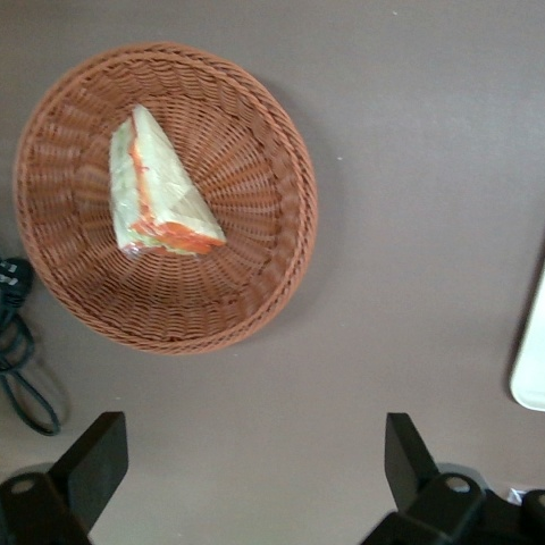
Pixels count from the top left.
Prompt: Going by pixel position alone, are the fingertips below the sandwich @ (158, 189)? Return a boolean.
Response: true

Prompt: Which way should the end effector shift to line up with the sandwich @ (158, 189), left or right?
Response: left

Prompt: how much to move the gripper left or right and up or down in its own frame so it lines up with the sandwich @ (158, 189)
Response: 9.6 cm left / 9.1 cm up

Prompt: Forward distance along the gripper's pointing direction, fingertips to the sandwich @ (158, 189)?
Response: 21.5 cm

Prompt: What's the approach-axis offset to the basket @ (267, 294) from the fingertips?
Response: 27.9 cm

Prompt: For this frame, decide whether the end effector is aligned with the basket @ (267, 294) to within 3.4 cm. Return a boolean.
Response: true

